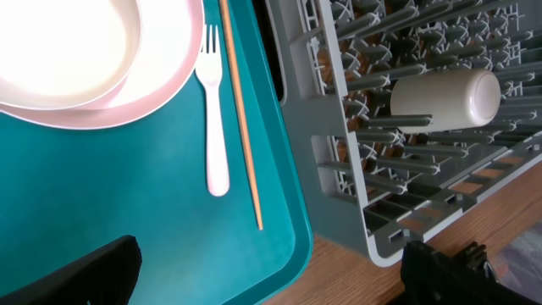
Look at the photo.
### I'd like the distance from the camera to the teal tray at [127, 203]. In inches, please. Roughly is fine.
About 10 in

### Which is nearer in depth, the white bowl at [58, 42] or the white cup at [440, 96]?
The white bowl

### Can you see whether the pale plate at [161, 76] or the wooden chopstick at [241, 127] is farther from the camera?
The wooden chopstick

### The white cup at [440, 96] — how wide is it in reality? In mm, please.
About 62 mm

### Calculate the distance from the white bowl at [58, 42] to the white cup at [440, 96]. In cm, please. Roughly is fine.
About 34 cm

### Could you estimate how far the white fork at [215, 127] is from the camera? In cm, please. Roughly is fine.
About 26 cm

